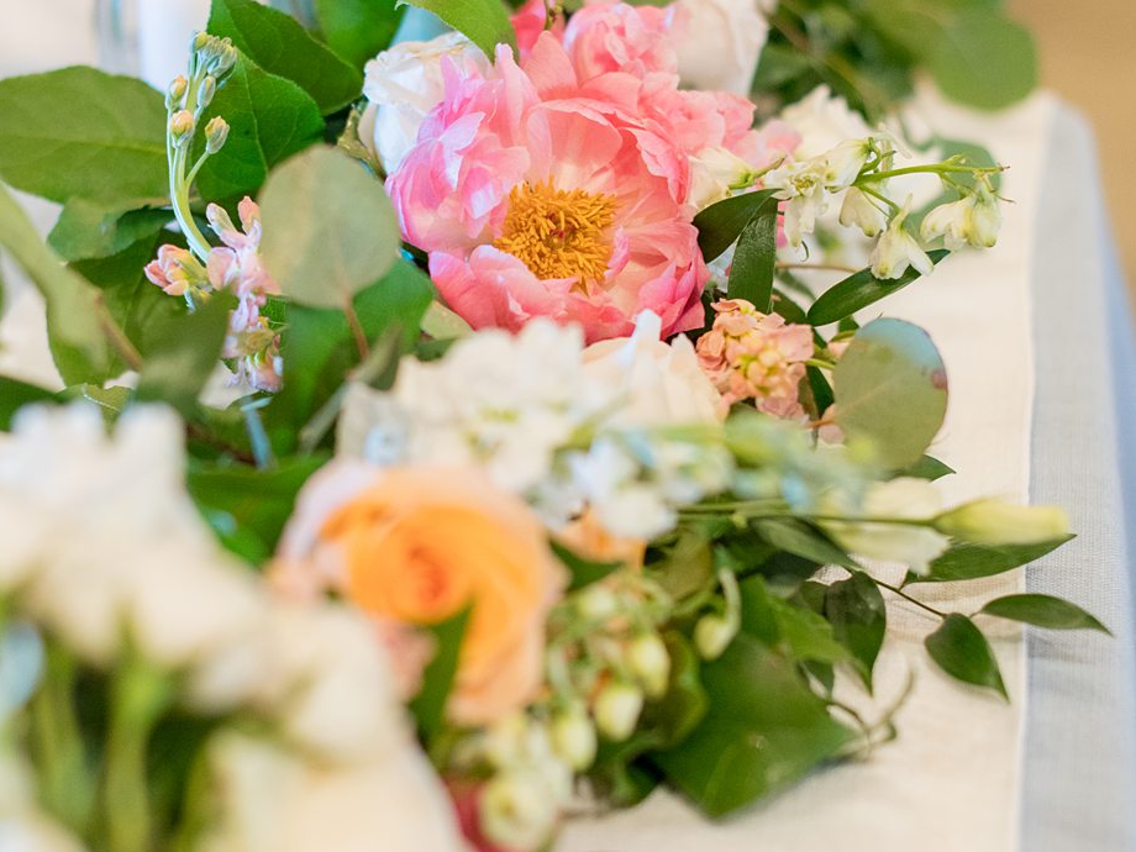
Tip to tip, the peach rose at (x=436, y=568) measures about 7.2 centimeters.
The estimated width of the pink peony at (x=559, y=185) is 10.6 centimeters.
The camera is separated from the pink peony at (x=559, y=185) by 93.1 centimeters.
